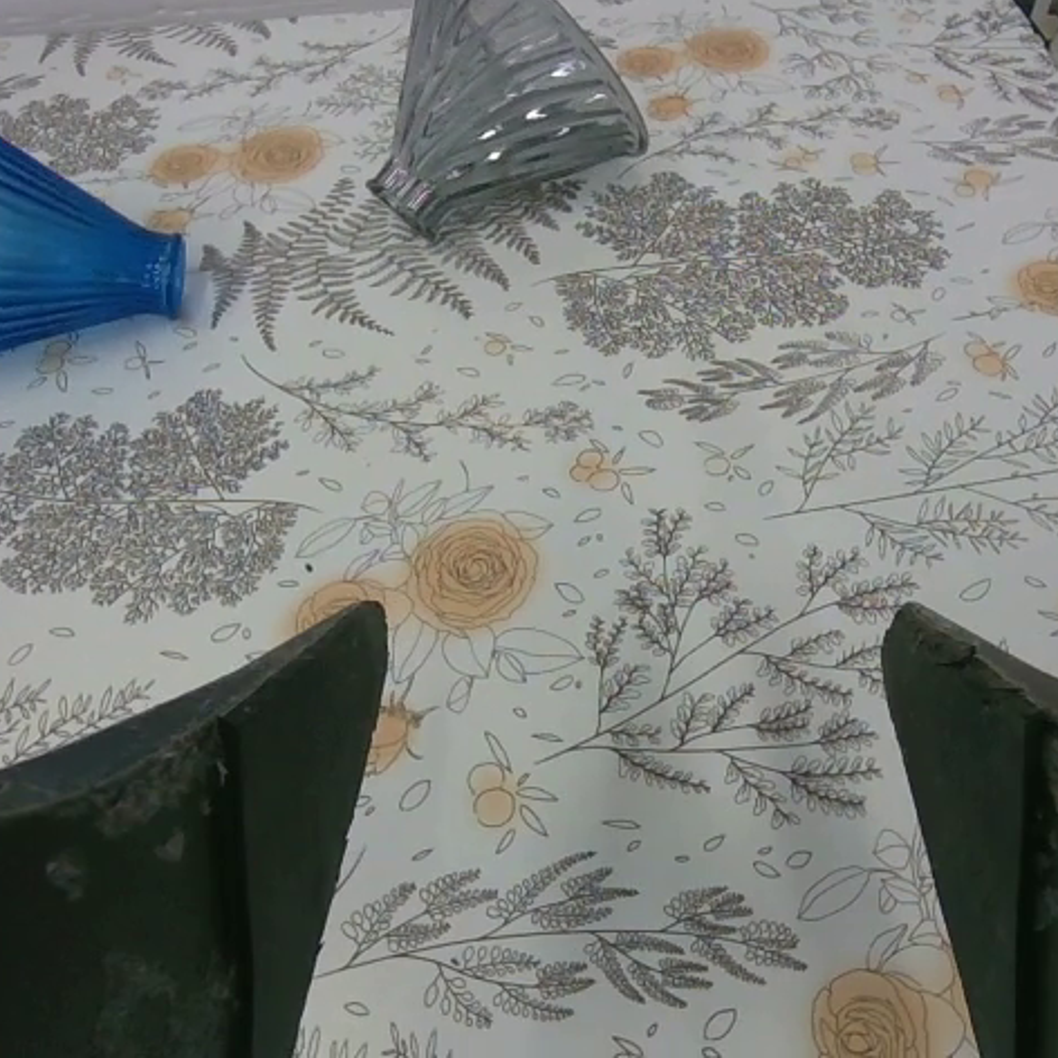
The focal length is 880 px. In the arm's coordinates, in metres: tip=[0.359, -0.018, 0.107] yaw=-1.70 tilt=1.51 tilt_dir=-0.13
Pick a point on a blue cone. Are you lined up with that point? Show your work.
Blue cone: at (36, 261)
Going straight down, the gripper lands at: (639, 806)
Offset right in the picture ≈ -0.205 m
Offset up in the picture ≈ 0.176 m
Picture right, in the arm's axes = (cos(yaw), sin(yaw)) = (cos(-1.70), sin(-1.70)) = (-0.129, -0.992)
Picture up, in the arm's axes = (-sin(yaw), cos(yaw)) = (0.992, -0.129)
Move = offset right · picture right + offset up · picture up = -0.205 · (-0.129, -0.992) + 0.176 · (0.992, -0.129) = (0.201, 0.181) m
New position = tip + move = (0.359, -0.018) + (0.201, 0.181) = (0.560, 0.163) m
Distance to move = √(0.201² + 0.181²) = 0.270 m
Lined up (within 0.02 m)? 0.270 ≥ 0.02, so no
